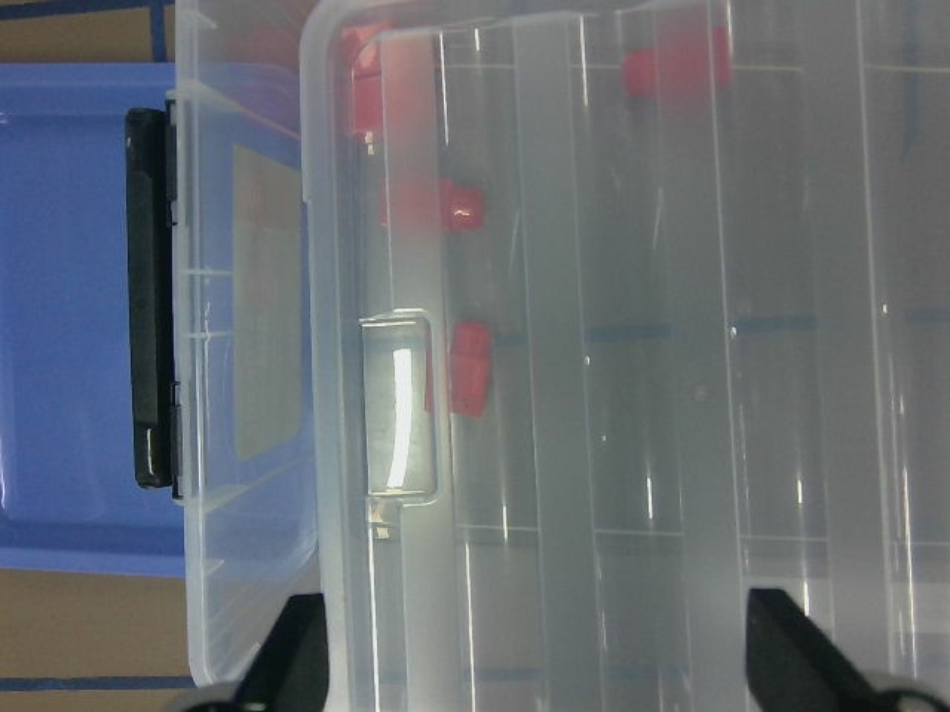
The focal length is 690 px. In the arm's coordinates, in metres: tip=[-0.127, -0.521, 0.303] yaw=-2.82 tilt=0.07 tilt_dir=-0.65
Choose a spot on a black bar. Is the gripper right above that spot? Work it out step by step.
Black bar: at (147, 297)
Going straight down, the gripper lands at: (520, 422)
Error right in the image ≈ -0.167 m
Error up in the image ≈ 0.080 m
Image right, in the arm's axes = (cos(yaw), sin(yaw)) = (cos(-2.82), sin(-2.82)) = (-0.949, -0.316)
Image up, in the arm's axes = (-sin(yaw), cos(yaw)) = (0.316, -0.949)
Move = error right · image right + error up · image up = -0.167 · (-0.949, -0.316) + 0.080 · (0.316, -0.949) = (0.184, -0.023) m
New position = tip + move = (-0.127, -0.521) + (0.184, -0.023) = (0.057, -0.544) m
Distance to move = √(0.184² + (-0.023)²) = 0.185 m
Lined up (within 0.02 m)? 0.185 ≥ 0.02, so no
